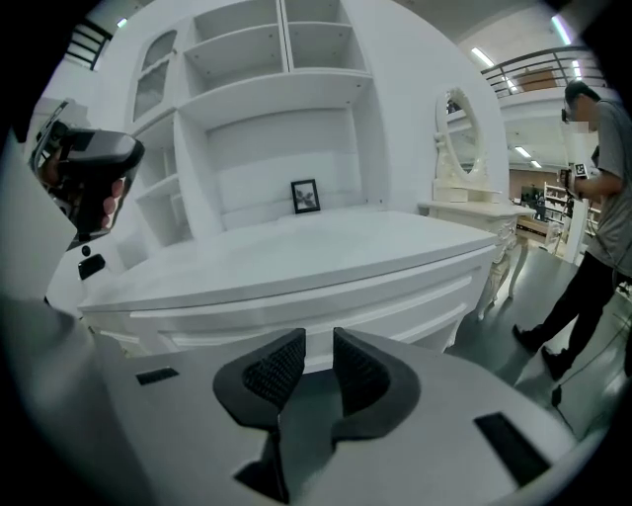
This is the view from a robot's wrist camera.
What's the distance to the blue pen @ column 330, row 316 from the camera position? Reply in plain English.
This image doesn't seem to have a blue pen in it.

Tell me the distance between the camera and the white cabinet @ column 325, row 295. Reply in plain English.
In camera coordinates, the white cabinet @ column 325, row 295 has a depth of 140 mm.

